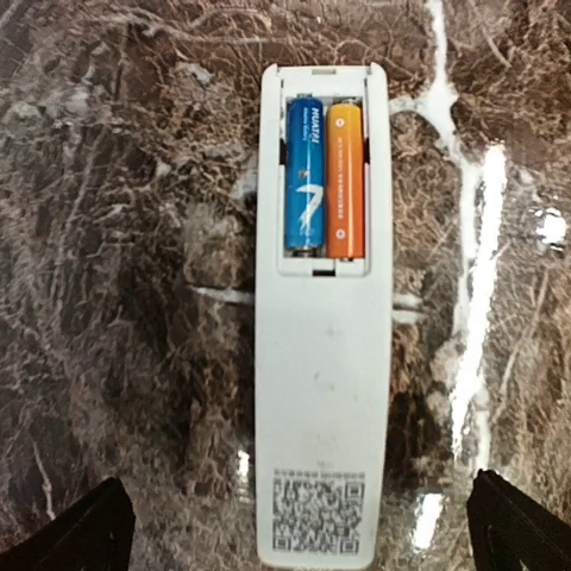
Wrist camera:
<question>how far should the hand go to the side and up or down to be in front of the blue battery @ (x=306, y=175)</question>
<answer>right 0.001 metres, up 0.071 metres</answer>
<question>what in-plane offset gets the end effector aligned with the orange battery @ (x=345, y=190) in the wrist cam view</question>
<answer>right 0.011 metres, up 0.068 metres</answer>
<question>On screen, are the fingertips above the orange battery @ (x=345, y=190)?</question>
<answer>no</answer>
